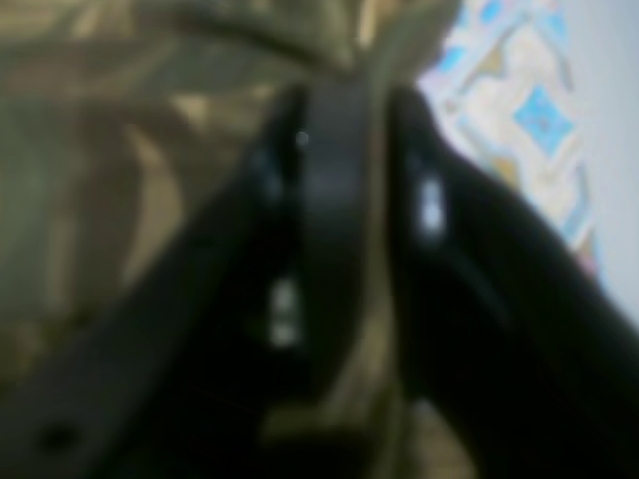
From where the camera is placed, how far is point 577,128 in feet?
1.142

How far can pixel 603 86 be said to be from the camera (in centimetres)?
36.8

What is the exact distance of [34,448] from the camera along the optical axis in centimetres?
5.9

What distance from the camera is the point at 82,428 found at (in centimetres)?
6.1

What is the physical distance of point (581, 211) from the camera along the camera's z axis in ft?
1.097

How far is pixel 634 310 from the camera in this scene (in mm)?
331
